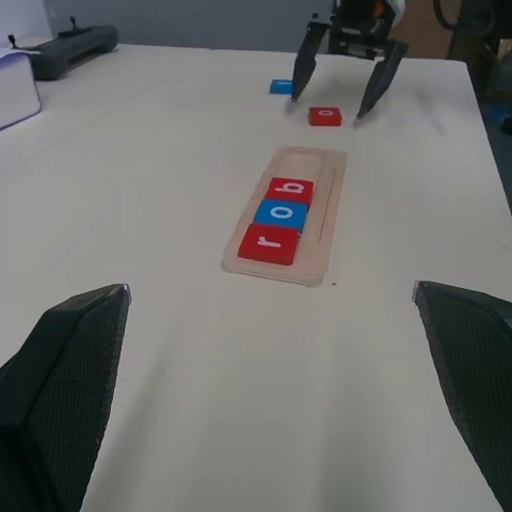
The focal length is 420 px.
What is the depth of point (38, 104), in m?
0.482
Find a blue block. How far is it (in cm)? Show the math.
Pixel: (284, 213)
Opposite edges: (259, 208), (305, 219)
Apparent span = √((305 − 259)² + (219 − 208)²) = 47 px
Physical span ≈ 3.3 cm
Distance = focal length × physical span / apparent span = 420 × 3.3 / 47 = 29.5 cm
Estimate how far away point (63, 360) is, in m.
0.067
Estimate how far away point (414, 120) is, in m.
0.441
